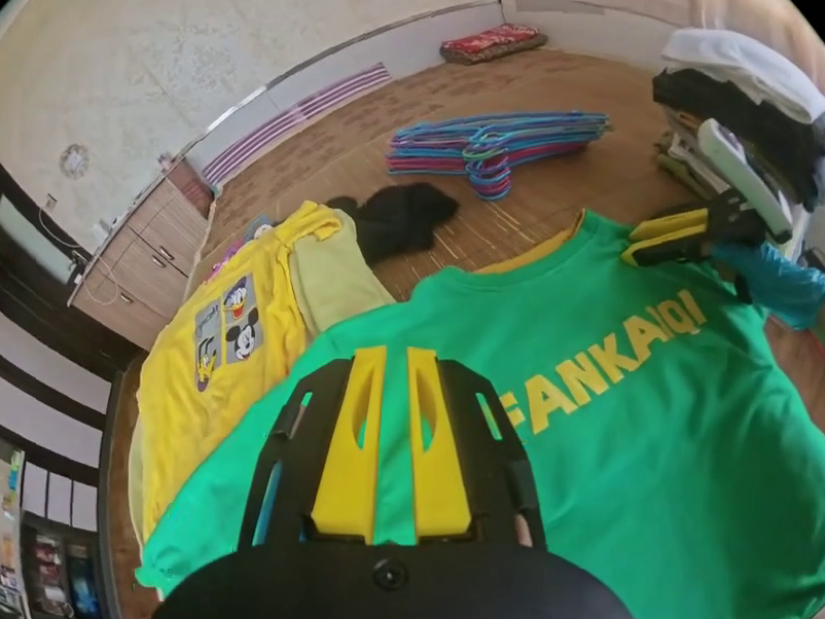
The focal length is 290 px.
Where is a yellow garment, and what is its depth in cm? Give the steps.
Position in the image: (331, 278)
Edges: (293, 287), (362, 257)
Size in pixels = √((362 − 293)² + (287 − 257)²) = 75 px
Real size ≈ 11.7 cm
Depth = focal length × real size / size in pixels = 290 × 11.7 / 75 = 45.2 cm
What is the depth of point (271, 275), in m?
0.513
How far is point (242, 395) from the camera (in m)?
0.408
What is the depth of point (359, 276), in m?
0.418
